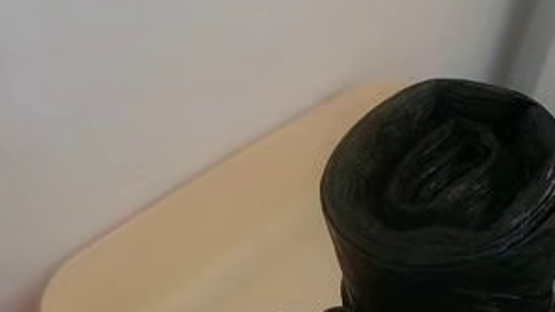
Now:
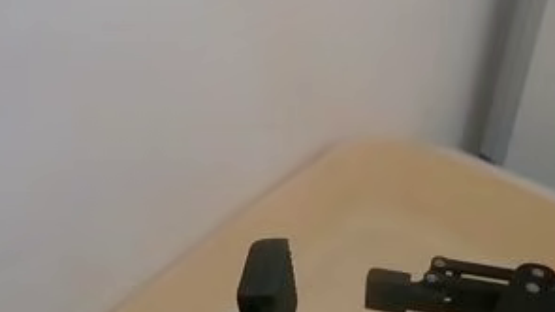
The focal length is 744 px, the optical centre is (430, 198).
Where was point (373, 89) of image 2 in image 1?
[398, 30]
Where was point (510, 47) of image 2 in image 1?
[538, 8]
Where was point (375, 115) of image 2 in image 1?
[397, 59]
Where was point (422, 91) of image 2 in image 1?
[446, 41]
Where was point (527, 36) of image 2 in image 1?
out of view
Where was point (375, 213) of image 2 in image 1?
hidden
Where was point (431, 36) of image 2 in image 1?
out of view
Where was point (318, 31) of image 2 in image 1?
out of view
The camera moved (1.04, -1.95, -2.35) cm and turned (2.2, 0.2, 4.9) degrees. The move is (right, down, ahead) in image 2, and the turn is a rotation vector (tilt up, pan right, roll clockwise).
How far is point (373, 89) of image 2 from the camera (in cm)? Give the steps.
Match in image 1: (398, 30)
Lens distortion: small
Corrected for the turn = (398, 30) rotated by (-2.2, -0.2, -4.9) degrees = (383, 63)
Parallax in y = 63 - 89 = -26 px
Pixels from centre = 63 - 198 = -135 px
Depth = (focal length · move down - pixels from centre · move ahead) / parallax = (744 · (-1.95) - (-135) · (-2.35)) / (-26) = (-1450.8 - 317.25) / (-26) = -1768.05 / (-26) = 68.0 cm
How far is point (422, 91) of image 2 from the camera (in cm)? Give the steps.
Match in image 1: (446, 41)
Lens distortion: small
Corrected for the turn = (446, 41) rotated by (-2.2, -0.2, -4.9) degrees = (431, 70)
Parallax in y = 70 - 91 = -21 px
Pixels from centre = 70 - 198 = -128 px
Depth = (focal length · move down - pixels from centre · move ahead) / parallax = (744 · (-1.95) - (-128) · (-2.35)) / (-21) = (-1450.8 - 300.8) / (-21) = -1751.6 / (-21) = 83.4 cm
